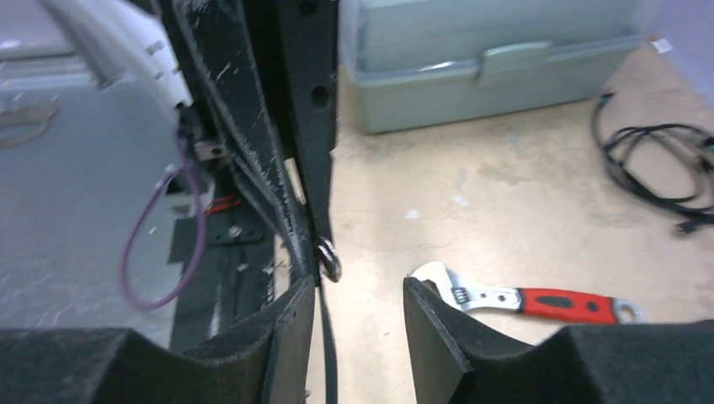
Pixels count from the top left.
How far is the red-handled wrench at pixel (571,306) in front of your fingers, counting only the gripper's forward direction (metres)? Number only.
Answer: 0.109
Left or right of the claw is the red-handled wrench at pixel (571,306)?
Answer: right
